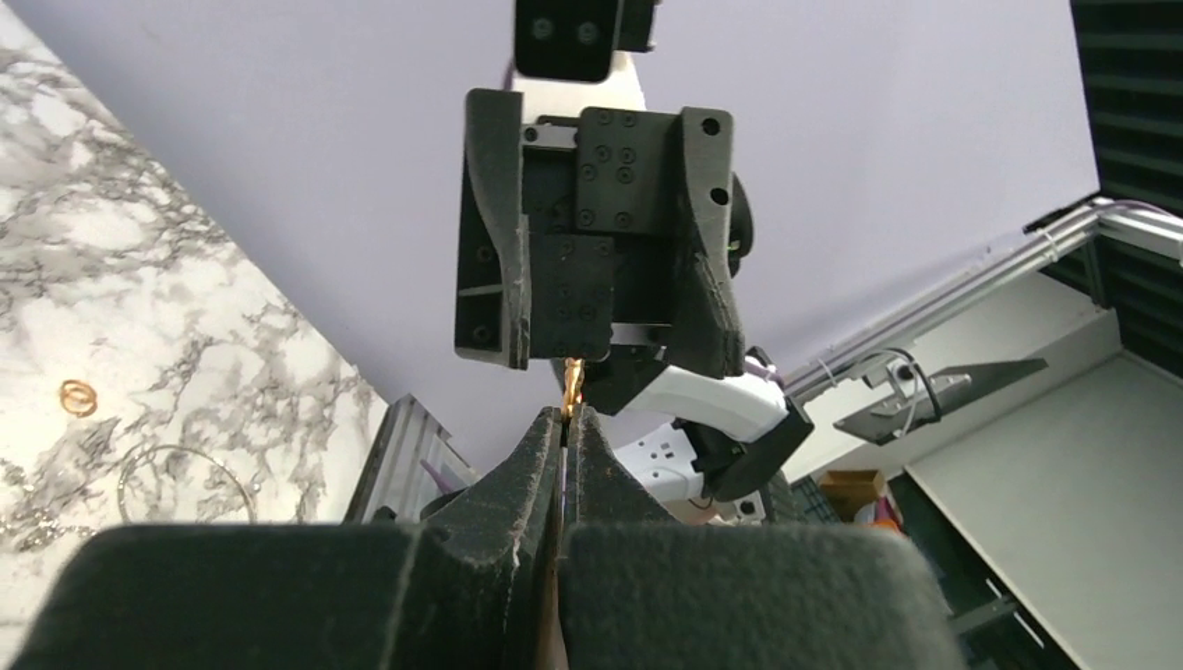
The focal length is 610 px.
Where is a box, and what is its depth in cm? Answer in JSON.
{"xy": [851, 487], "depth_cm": 283.7}
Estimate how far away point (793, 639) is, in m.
0.03
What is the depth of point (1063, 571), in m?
2.34
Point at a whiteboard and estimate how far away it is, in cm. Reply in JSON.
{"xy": [906, 103], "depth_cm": 71.6}
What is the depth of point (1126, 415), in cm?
262.6
